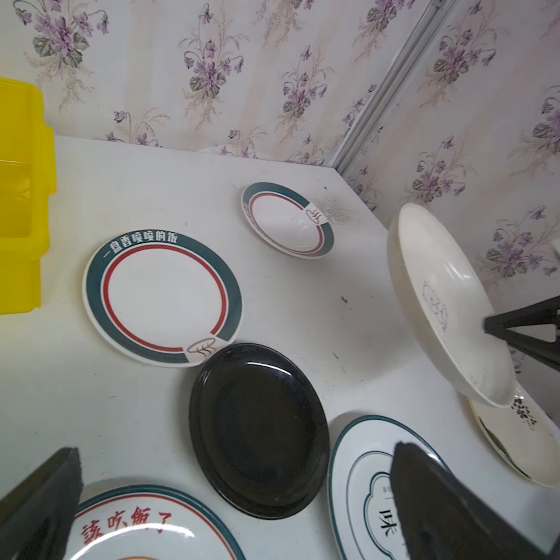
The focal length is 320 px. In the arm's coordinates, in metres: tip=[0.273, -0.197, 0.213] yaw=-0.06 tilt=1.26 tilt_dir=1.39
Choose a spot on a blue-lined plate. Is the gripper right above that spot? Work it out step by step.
Blue-lined plate: at (363, 509)
Where the gripper would land: (139, 554)
Error right in the image ≈ 0.210 m
Error up in the image ≈ 0.038 m
Image right, in the arm's axes = (cos(yaw), sin(yaw)) = (cos(-0.06), sin(-0.06)) = (0.998, -0.060)
Image up, in the arm's axes = (-sin(yaw), cos(yaw)) = (0.060, 0.998)
Move = error right · image right + error up · image up = 0.210 · (0.998, -0.060) + 0.038 · (0.060, 0.998) = (0.212, 0.025) m
Goal = tip + move = (0.273, -0.197) + (0.212, 0.025) = (0.485, -0.172) m
Distance to move = √(0.212² + 0.025²) = 0.213 m
Lined up (within 0.02 m)? 0.213 ≥ 0.02, so no
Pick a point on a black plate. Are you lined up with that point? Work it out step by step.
Black plate: at (255, 412)
Where the gripper would land: (139, 554)
Error right in the image ≈ 0.095 m
Error up in the image ≈ 0.108 m
Image right, in the arm's axes = (cos(yaw), sin(yaw)) = (cos(-0.06), sin(-0.06)) = (0.998, -0.060)
Image up, in the arm's axes = (-sin(yaw), cos(yaw)) = (0.060, 0.998)
Move = error right · image right + error up · image up = 0.095 · (0.998, -0.060) + 0.108 · (0.060, 0.998) = (0.101, 0.102) m
Goal = tip + move = (0.273, -0.197) + (0.101, 0.102) = (0.374, -0.095) m
Distance to move = √(0.101² + 0.102²) = 0.144 m
Lined up (within 0.02 m)? 0.144 ≥ 0.02, so no
